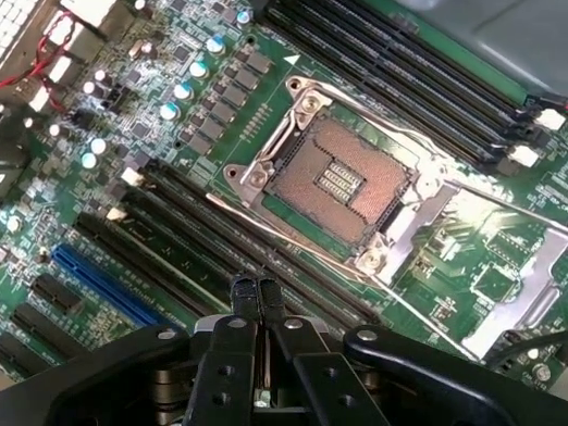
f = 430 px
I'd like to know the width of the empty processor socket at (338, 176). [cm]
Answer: 5.8 cm
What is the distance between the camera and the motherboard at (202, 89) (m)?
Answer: 0.225 m
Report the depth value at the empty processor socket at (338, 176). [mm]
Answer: 217 mm
